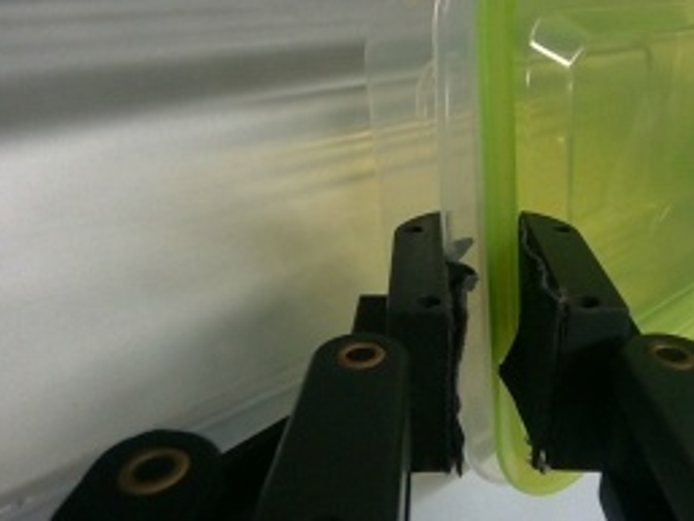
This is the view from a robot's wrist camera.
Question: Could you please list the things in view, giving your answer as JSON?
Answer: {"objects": ["black gripper with two fingers", "clear plastic container", "translucent yellow-green plastic item with a bright green rim", "shiny silvery-grey surface"]}

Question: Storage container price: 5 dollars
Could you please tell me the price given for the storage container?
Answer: The storage container's price is 5 dollars.

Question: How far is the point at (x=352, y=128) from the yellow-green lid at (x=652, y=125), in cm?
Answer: 8.9

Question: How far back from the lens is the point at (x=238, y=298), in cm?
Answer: 13.8

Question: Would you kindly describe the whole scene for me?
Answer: Two black gripper fingers with worn inner pads are positioned on either side of the edges of some plastic items. One item is clear, and the other is a translucent yellow-green with a brighter green rim. A smooth, silvery-grey surface fills much of the left side.

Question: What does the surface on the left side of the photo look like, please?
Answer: Smooth, shiny and silvery-grey

